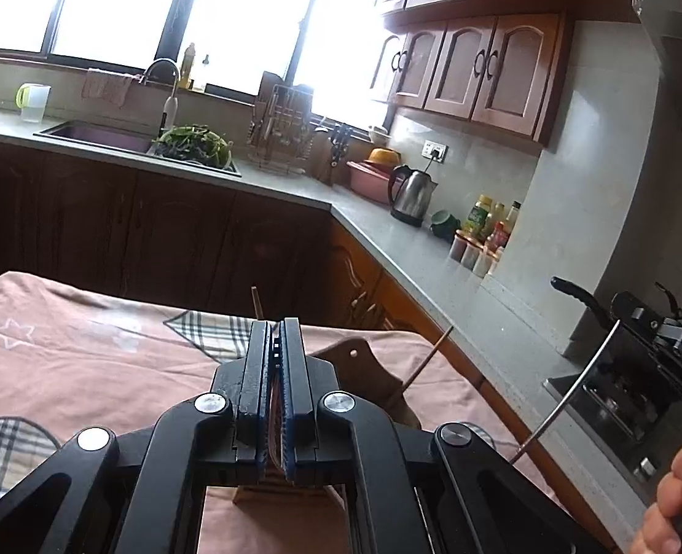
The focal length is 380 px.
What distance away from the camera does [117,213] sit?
3.742 ft

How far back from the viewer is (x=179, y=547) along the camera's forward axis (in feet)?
0.139

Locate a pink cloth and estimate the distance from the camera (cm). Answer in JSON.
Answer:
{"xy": [56, 371], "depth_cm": 34.5}

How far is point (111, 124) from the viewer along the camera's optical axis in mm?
1395

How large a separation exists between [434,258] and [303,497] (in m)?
0.988

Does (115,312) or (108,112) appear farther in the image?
(108,112)

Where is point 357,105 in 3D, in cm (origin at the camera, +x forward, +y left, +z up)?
(201.3, -12.3, 96.8)

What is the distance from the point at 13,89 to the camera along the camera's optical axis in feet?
3.677

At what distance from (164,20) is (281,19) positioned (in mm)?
627

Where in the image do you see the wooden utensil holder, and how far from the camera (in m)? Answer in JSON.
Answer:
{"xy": [357, 368], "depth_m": 0.348}

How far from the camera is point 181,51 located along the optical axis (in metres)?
1.532

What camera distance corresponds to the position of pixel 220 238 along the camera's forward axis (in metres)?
1.335

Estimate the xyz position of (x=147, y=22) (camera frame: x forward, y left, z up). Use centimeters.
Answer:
(140.6, 92.9, 127.9)

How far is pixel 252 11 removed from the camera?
158.6cm

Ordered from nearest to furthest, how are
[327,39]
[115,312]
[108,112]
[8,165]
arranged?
[115,312], [8,165], [108,112], [327,39]

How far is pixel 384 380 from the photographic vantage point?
363 mm

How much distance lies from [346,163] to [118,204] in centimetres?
111.0

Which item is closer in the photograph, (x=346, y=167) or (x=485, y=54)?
(x=485, y=54)

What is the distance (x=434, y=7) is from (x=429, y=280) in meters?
1.083

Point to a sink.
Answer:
(105,134)
